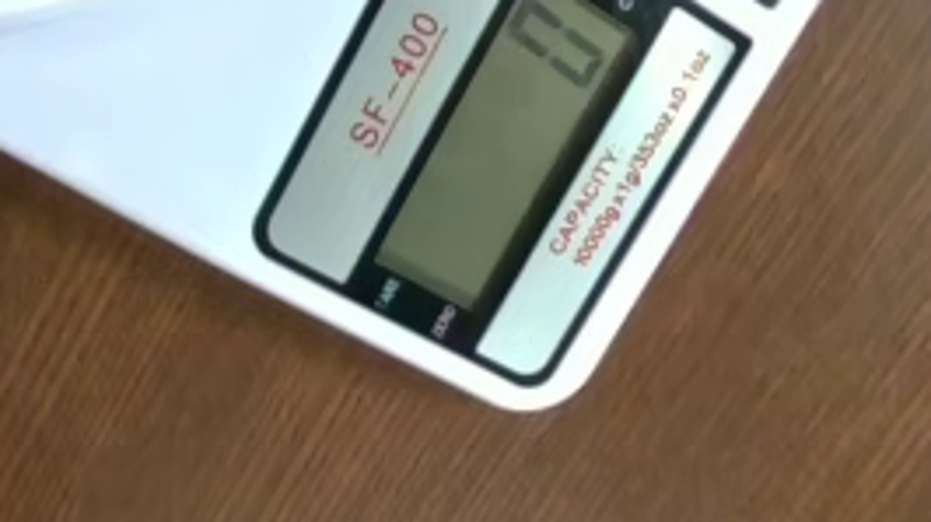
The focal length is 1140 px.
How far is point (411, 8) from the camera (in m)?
0.173
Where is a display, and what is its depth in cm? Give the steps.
Position in the image: (565, 47)
Edge pixels: (426, 284), (586, 4)
Apparent size = √((586 − 426)² + (284 − 4)²) = 322 px
Real size ≈ 5.1 cm
Depth = focal length × real size / apparent size = 1140 × 5.1 / 322 = 18.1 cm
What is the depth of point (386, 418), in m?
0.214
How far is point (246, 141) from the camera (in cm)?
17.6
